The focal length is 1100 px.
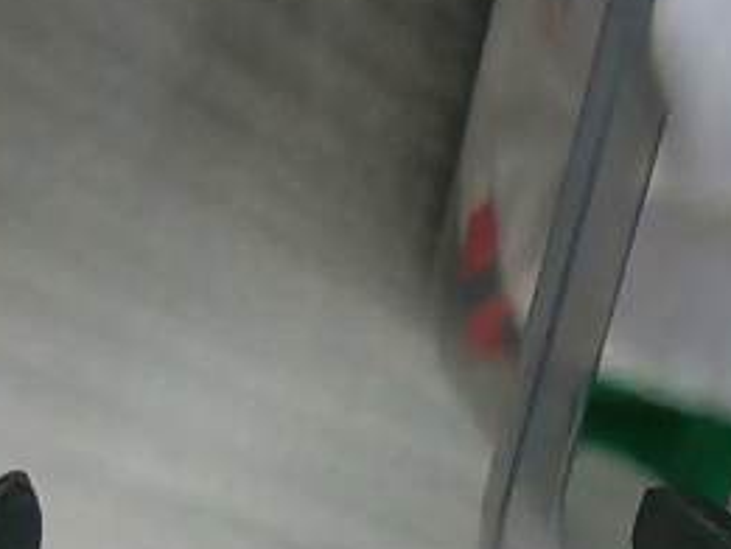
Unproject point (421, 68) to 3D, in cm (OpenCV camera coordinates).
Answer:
(1.1, -3.9, 21.5)

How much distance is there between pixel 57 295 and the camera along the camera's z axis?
0.660 feet

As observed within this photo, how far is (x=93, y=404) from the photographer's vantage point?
210 mm

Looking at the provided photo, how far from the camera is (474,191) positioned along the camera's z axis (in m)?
0.216

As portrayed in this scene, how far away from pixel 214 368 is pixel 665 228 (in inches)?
4.06

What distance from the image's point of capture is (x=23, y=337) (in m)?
0.201

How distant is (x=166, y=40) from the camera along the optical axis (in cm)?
19.6

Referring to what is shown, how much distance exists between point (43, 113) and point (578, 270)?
0.097 meters

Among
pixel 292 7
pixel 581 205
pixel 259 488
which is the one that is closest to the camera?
pixel 581 205

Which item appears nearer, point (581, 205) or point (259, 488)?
point (581, 205)

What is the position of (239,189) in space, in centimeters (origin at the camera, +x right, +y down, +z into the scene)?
(-2.4, -1.6, 20.8)

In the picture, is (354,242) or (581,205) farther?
(354,242)

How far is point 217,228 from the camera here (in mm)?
209

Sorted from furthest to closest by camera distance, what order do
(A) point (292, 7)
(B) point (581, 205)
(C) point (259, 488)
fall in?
(C) point (259, 488), (A) point (292, 7), (B) point (581, 205)

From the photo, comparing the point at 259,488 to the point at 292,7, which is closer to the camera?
the point at 292,7

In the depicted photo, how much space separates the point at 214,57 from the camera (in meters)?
0.200

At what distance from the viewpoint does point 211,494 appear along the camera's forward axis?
8.88 inches

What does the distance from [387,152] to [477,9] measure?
32 millimetres

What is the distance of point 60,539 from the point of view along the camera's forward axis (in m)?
0.216

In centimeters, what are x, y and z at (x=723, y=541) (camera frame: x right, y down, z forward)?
(3.9, 2.9, 11.8)

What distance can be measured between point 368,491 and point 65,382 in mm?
72

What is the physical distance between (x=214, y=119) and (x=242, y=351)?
4.6cm

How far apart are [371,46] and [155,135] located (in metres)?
0.044
